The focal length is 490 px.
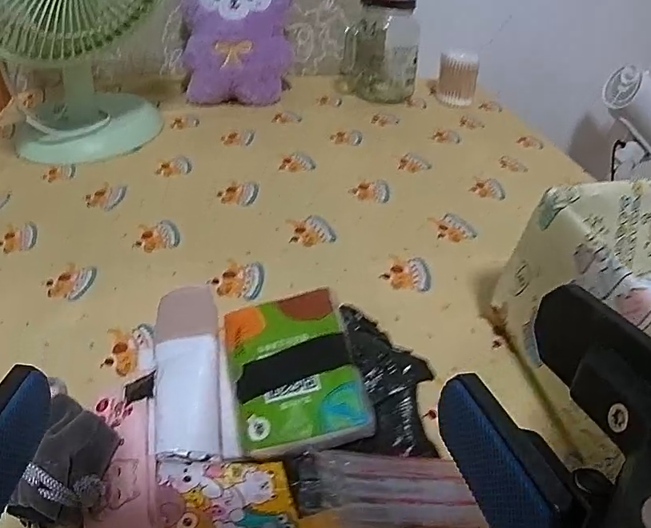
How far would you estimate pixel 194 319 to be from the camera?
0.257m

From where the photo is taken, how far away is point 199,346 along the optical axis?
242 millimetres

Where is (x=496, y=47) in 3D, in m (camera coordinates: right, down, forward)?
(0.297, -0.350, 0.736)

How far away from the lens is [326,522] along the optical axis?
0.178 meters

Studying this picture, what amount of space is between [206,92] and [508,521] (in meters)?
0.585

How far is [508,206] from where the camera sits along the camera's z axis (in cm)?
43.6

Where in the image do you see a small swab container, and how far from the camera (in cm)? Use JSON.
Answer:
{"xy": [459, 77], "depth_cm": 62.3}

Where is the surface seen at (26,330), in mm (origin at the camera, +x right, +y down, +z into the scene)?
(-187, 46, 270)

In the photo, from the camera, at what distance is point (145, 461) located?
194mm

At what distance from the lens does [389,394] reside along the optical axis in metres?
0.228

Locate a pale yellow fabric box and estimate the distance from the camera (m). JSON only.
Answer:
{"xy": [636, 224], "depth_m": 0.297}

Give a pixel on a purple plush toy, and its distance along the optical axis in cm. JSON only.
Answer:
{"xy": [231, 25], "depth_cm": 53.4}

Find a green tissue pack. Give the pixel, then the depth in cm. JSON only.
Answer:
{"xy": [301, 378], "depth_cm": 20.9}

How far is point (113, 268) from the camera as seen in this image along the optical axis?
32.7 cm

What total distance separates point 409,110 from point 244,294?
0.403m

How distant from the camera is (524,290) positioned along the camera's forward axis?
27.8cm

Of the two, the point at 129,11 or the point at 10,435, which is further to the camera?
the point at 129,11

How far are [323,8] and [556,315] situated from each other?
66.0 centimetres

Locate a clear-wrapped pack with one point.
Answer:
(387, 506)

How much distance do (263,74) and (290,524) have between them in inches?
20.39

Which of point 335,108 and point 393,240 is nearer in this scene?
point 393,240

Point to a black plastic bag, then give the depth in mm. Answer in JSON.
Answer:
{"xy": [387, 393], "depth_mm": 228}

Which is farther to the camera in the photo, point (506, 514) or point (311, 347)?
point (311, 347)
